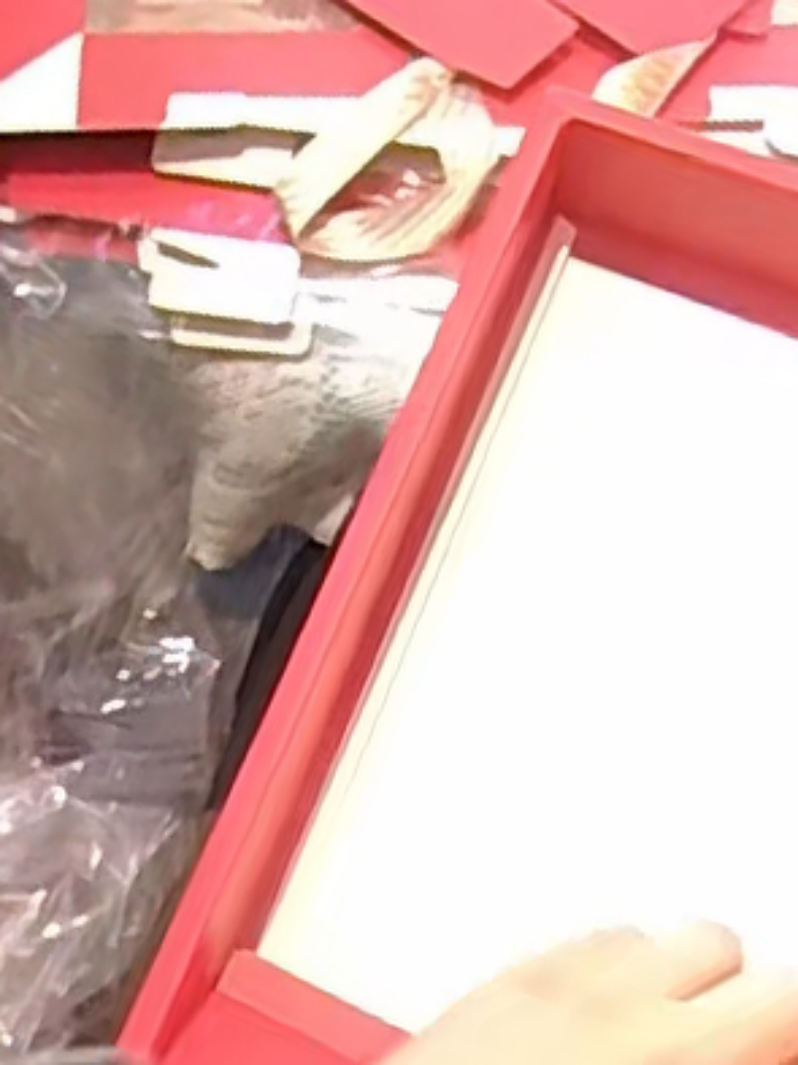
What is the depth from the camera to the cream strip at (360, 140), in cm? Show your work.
Opposite edges: (302, 252), (468, 87)
True size parallel to the image plane ≈ 8.2 cm
Apparent size = √((468 − 302)² + (252 − 87)²) = 234 px
Focal length ≈ 1500 px
Distance from the camera = focal length × true size ÷ apparent size = 1500 × 8.2 ÷ 234 = 52.6 cm
